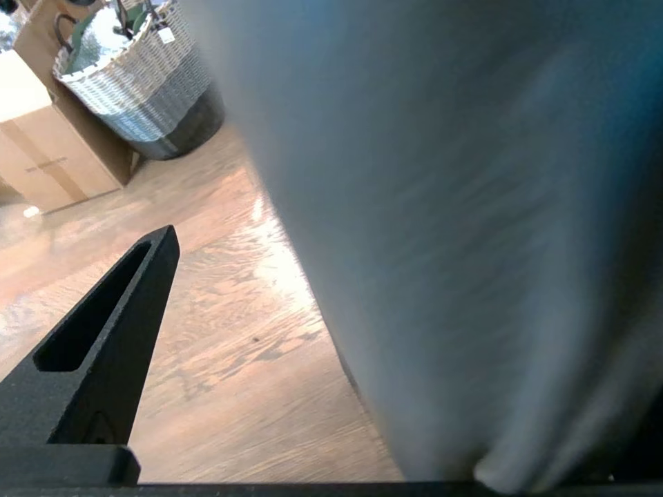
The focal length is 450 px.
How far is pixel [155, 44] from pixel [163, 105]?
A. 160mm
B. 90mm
A
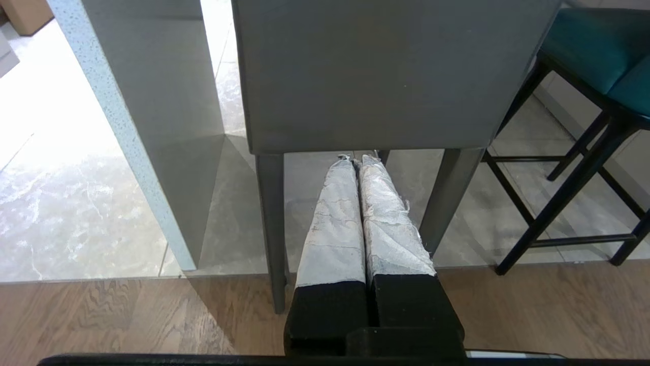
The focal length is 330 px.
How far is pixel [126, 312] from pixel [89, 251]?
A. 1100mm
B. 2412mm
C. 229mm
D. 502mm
C
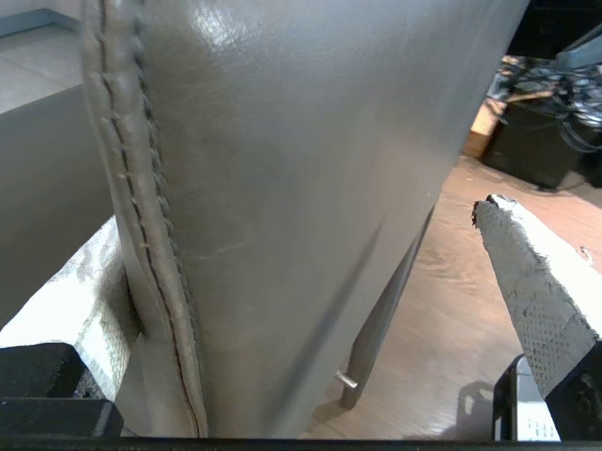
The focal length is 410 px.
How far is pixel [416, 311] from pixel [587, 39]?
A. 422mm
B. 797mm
B
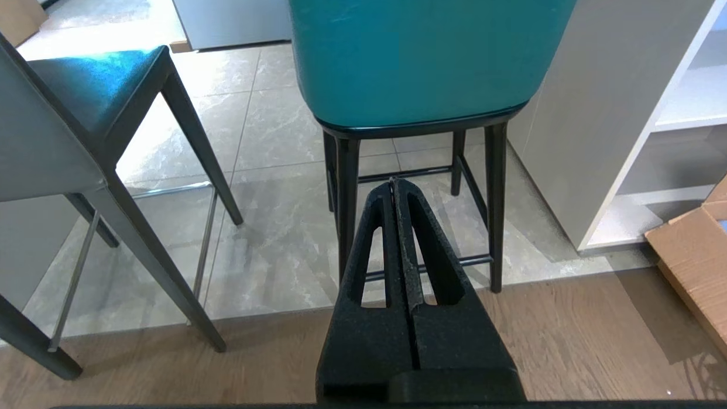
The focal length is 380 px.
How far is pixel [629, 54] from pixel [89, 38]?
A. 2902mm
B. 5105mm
A
